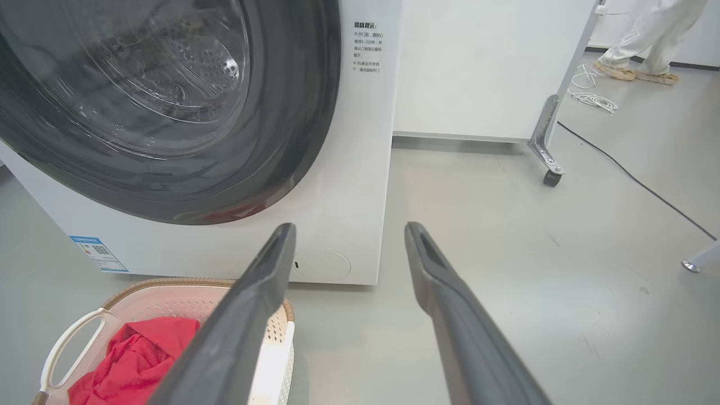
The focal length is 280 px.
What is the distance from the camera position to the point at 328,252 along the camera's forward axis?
498mm

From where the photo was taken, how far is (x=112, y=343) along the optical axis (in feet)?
1.24

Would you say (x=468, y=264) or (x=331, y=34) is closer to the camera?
(x=331, y=34)

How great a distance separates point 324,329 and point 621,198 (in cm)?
98.4

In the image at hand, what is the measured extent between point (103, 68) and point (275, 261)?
0.47 meters

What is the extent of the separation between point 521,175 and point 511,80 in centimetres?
30.9

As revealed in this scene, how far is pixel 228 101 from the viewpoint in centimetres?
35.1

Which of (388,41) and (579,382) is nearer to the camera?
(388,41)

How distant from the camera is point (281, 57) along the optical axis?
28.7 centimetres

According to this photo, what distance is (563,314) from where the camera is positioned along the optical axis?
54.5 centimetres

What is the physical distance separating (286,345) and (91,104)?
42.5cm

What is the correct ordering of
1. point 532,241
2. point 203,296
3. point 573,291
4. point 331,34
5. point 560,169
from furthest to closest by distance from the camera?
point 560,169
point 532,241
point 573,291
point 203,296
point 331,34

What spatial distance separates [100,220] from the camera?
470mm

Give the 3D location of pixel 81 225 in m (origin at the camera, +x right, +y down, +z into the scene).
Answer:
(-0.501, 0.002, 0.485)

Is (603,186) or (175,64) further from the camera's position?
(603,186)

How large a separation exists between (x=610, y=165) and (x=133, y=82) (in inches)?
54.98

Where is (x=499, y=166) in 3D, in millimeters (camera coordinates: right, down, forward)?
(506, -209, 997)

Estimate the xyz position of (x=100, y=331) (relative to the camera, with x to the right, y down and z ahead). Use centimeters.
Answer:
(-36.5, 15.2, 37.7)

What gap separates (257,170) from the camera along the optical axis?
360mm

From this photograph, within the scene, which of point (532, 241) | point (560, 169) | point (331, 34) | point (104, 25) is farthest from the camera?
point (560, 169)

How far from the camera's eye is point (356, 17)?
0.879 ft

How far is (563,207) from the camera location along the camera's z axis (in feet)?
2.64

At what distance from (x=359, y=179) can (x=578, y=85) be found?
216.5 centimetres
